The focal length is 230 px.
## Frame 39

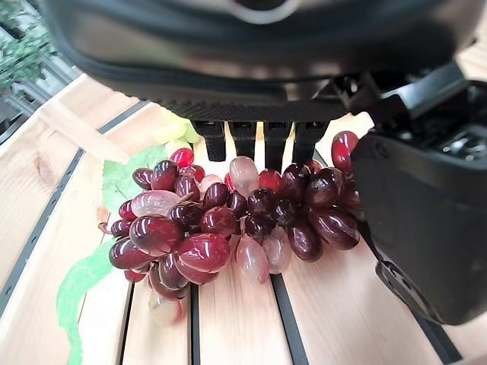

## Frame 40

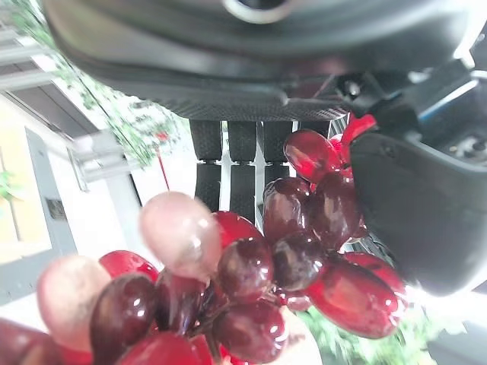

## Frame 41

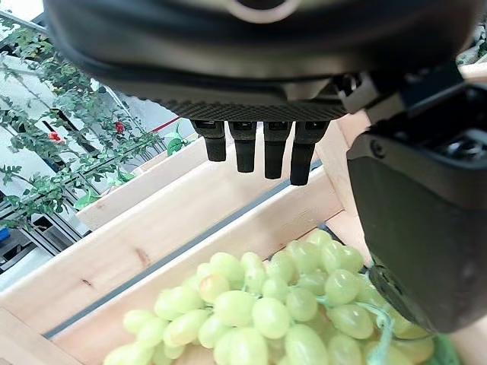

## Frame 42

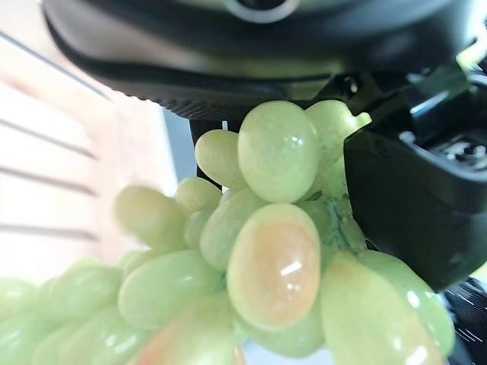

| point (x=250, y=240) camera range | 6.1 centimetres. |
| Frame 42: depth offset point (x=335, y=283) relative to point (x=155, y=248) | -2.5 centimetres. |
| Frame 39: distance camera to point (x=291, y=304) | 12.6 centimetres. |
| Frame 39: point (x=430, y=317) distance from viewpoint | 7.1 centimetres. |
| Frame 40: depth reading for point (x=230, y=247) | 6.5 centimetres. |
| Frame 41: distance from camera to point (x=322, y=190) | 24.0 centimetres. |
